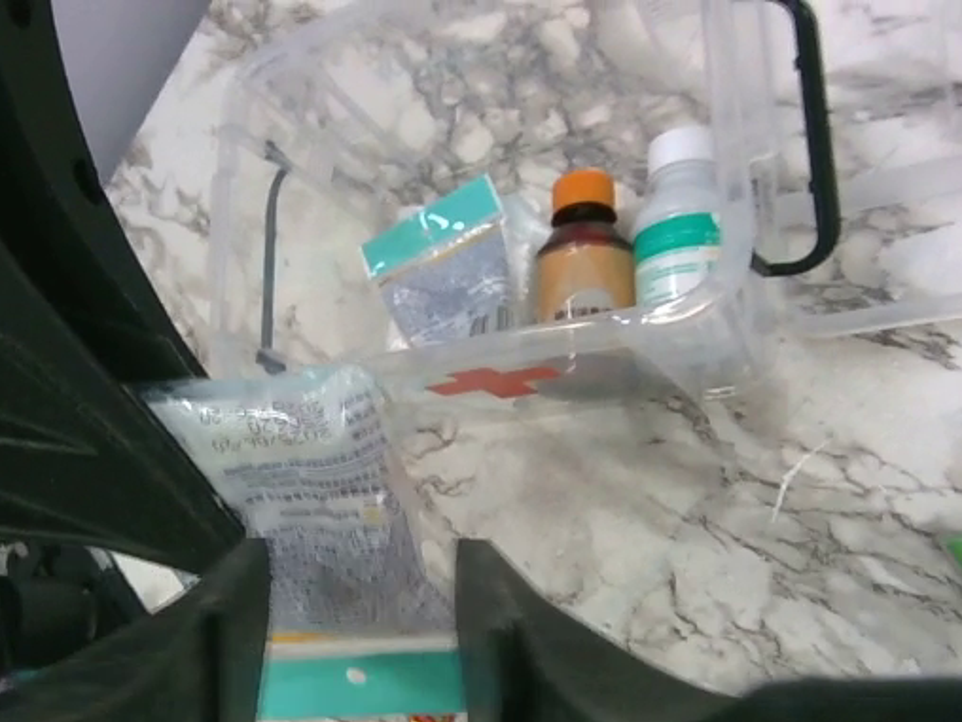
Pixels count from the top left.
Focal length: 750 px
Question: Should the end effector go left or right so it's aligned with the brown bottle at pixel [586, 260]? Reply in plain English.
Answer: Right.

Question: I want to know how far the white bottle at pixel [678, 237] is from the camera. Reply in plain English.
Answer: 0.296 m from the camera.

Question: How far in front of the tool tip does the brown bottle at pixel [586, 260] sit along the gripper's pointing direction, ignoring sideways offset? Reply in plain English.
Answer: Roughly 0.186 m ahead of the tips.

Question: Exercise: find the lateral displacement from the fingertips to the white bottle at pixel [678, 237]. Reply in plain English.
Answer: Estimate: 0.122 m right.

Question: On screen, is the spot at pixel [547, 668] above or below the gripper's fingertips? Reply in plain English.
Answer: The spot at pixel [547, 668] appears below the gripper's fingertips in the photo.

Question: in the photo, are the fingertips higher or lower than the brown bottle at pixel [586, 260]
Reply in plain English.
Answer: In the photo, the fingertips appear lower than the brown bottle at pixel [586, 260].

